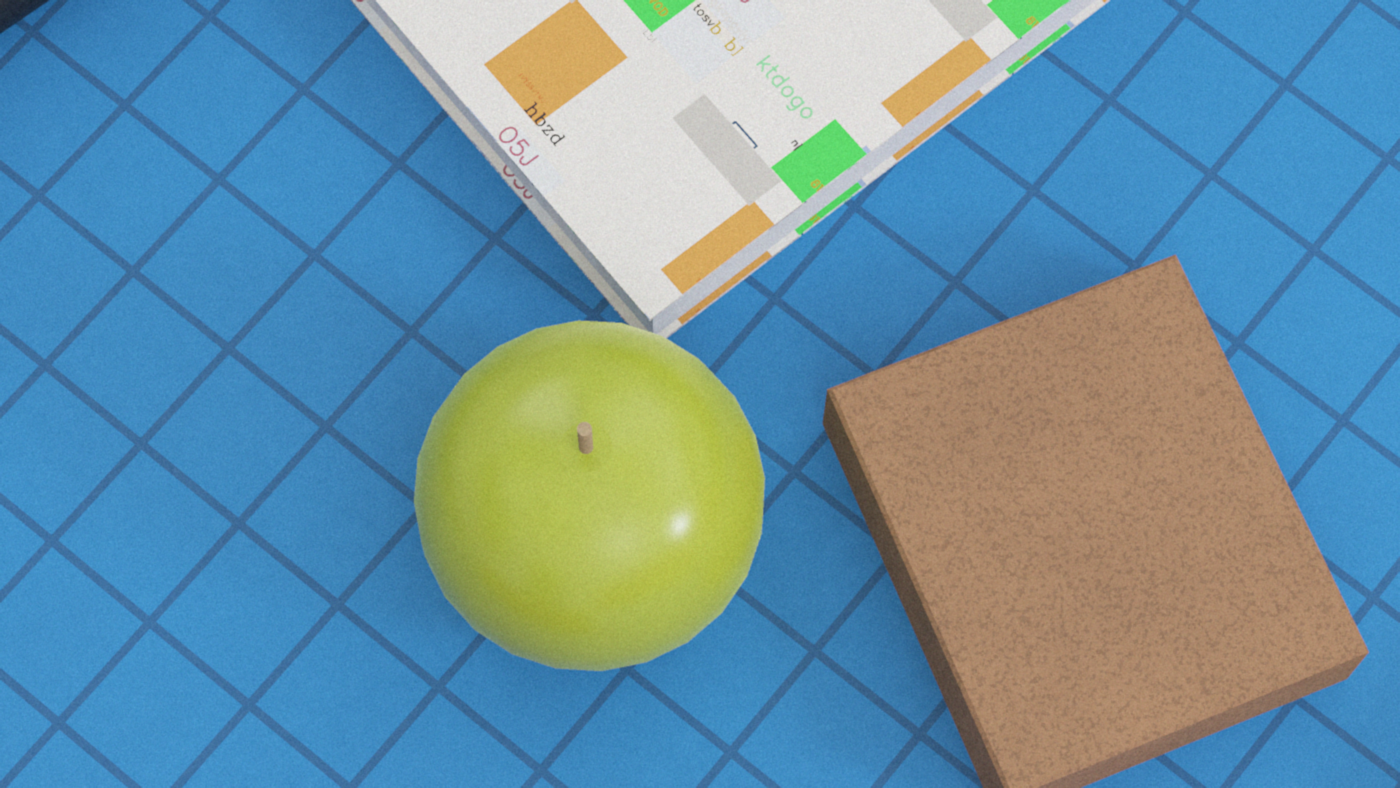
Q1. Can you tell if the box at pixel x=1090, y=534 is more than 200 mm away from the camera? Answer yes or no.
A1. yes

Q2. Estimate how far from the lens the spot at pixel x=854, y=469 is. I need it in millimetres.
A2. approx. 606 mm

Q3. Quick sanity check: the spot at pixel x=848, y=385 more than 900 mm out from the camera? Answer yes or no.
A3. no

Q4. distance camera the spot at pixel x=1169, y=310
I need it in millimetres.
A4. approx. 607 mm

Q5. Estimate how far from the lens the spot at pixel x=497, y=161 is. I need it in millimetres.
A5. approx. 638 mm

